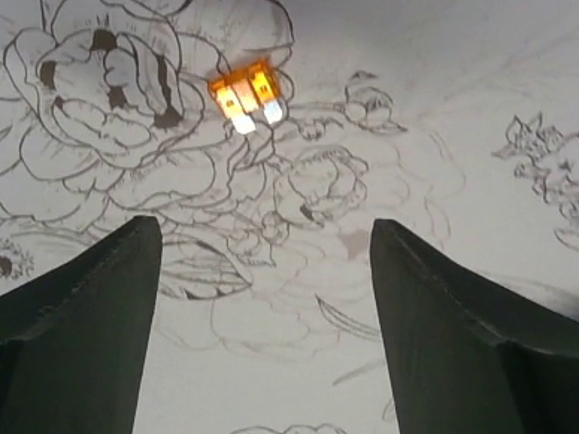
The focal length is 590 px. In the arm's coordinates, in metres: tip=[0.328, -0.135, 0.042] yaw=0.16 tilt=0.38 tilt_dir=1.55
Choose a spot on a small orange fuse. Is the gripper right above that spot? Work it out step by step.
Small orange fuse: pixel (248, 90)
Going straight down, the gripper lands at: (242, 159)
Error right in the image: about 0.002 m
Error up in the image: about 0.025 m
Image right, in the arm's axes = (cos(yaw), sin(yaw)) = (cos(0.16), sin(0.16)) = (0.987, 0.159)
Image up, in the arm's axes = (-sin(yaw), cos(yaw)) = (-0.159, 0.987)
Move = error right * image right + error up * image up = 0.002 * (0.987, 0.159) + 0.025 * (-0.159, 0.987) = (-0.002, 0.025) m
Goal = tip + move = (0.328, -0.135) + (-0.002, 0.025) = (0.326, -0.110) m
Length of the move = sqrt((-0.002)^2 + 0.025^2) = 0.025 m
Lined up (within 0.02 m)? 0.025 >= 0.02, so no
